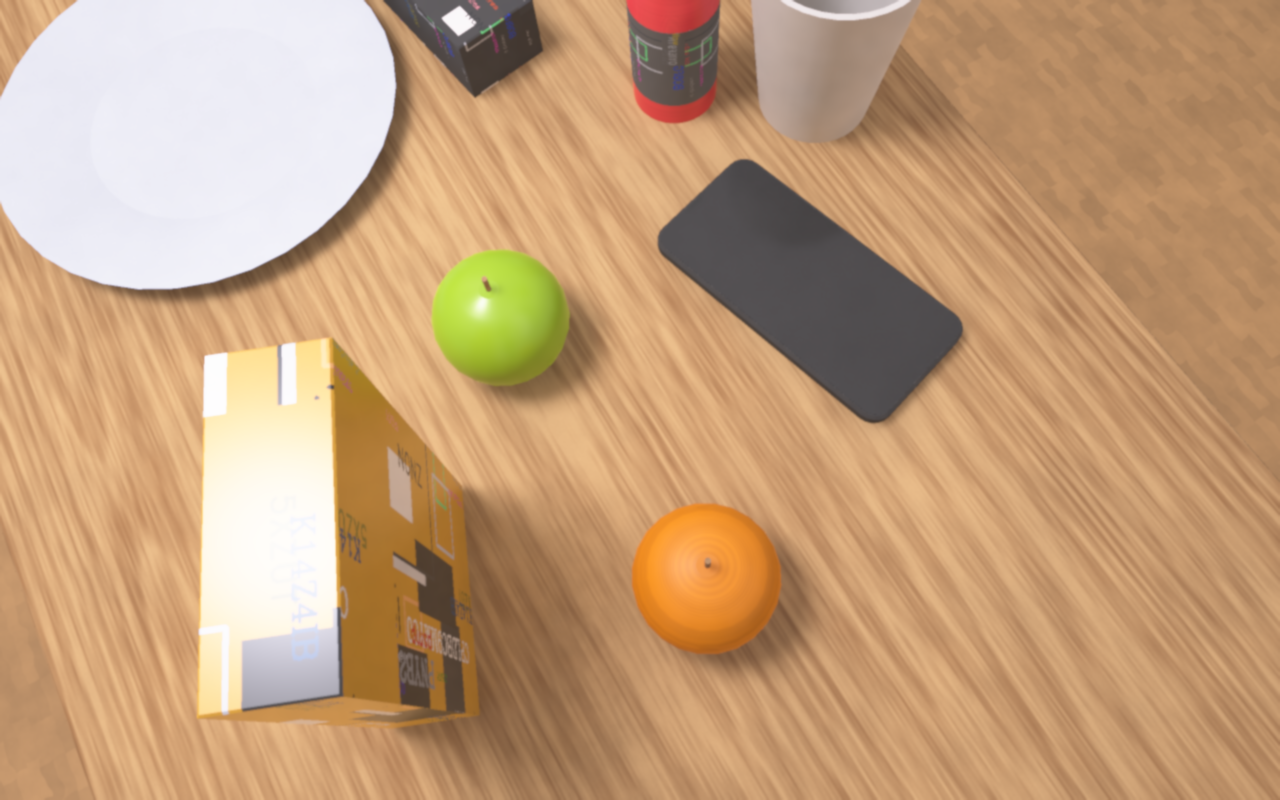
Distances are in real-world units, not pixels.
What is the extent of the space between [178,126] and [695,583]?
0.385 meters

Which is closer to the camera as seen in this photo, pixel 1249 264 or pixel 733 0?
pixel 733 0

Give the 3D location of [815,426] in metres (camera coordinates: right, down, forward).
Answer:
(0.083, 0.013, 0.446)

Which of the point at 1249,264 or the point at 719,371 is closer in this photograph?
the point at 719,371

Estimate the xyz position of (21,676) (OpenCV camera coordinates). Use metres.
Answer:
(-0.795, 0.355, 1.210)

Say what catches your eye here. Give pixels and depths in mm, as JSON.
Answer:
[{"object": "box", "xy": [326, 551], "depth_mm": 258}, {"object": "plate", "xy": [190, 133], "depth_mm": 516}]

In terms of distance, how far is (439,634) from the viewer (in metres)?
0.358

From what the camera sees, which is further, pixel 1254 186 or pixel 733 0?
pixel 1254 186

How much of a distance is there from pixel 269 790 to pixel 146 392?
0.203 m

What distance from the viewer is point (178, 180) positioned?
506 millimetres

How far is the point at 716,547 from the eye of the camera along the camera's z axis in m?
0.372

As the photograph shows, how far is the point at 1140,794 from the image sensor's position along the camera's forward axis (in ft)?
1.266

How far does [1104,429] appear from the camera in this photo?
0.439 m

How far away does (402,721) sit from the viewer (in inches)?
14.70

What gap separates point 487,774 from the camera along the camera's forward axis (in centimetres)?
40.0

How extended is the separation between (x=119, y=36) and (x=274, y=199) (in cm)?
15.1

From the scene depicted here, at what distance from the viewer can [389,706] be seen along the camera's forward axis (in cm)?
29.6

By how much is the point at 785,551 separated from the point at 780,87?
0.226 metres
